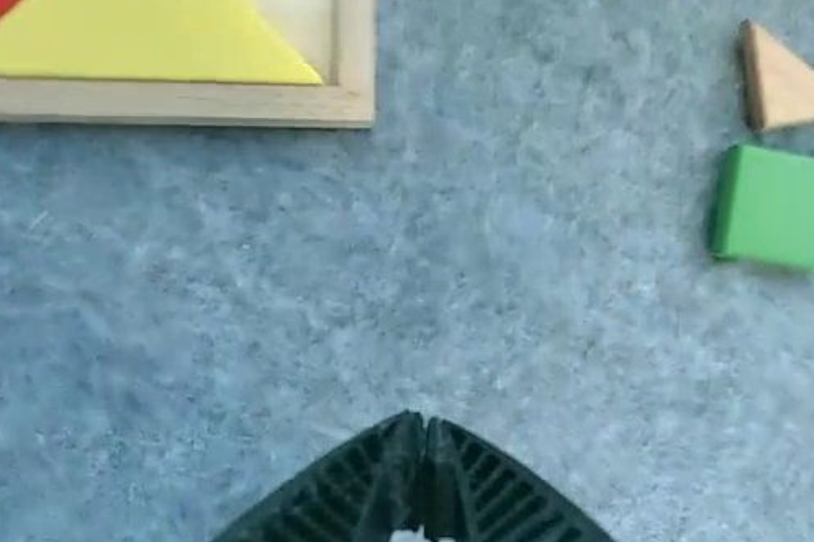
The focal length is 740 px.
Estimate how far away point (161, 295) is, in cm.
20.9
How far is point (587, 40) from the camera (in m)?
0.228
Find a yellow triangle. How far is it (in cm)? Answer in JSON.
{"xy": [136, 9], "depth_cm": 20.0}
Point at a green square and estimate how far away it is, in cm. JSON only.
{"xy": [777, 197], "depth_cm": 22.9}
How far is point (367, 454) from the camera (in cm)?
11.4
